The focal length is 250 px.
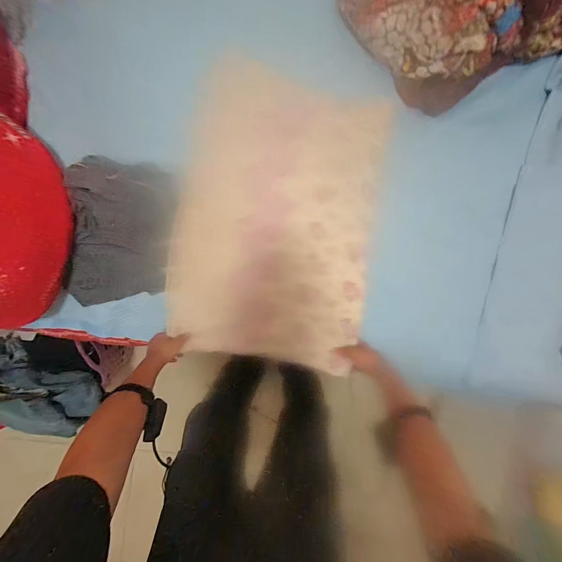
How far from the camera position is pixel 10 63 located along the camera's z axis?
582mm

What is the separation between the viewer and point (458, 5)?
55.6 centimetres

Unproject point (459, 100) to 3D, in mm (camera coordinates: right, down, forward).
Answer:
(500, -506, 713)

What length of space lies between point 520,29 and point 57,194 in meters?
1.175

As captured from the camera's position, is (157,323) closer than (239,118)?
No

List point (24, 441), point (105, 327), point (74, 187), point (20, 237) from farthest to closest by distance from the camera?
point (24, 441), point (105, 327), point (74, 187), point (20, 237)

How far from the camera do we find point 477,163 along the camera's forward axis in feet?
2.589

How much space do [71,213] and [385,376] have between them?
0.851 metres

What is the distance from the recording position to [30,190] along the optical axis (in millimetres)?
539

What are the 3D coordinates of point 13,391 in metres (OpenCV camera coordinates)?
(-0.771, 0.319, 0.733)

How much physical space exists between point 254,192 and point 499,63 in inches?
29.25

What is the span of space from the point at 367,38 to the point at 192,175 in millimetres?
559

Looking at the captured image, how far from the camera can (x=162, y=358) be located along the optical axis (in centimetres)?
58.6

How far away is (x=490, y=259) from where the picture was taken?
2.661 feet

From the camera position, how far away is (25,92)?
619mm

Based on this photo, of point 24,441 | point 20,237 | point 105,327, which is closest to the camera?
point 20,237

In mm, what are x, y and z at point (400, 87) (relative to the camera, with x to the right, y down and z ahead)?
(327, -529, 696)

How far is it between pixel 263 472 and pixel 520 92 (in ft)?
4.191

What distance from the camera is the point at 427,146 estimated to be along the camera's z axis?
2.562 ft

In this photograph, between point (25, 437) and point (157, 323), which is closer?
point (157, 323)

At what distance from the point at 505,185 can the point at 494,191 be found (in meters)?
0.031

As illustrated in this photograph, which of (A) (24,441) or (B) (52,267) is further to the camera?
(A) (24,441)

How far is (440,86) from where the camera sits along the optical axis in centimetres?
67.8
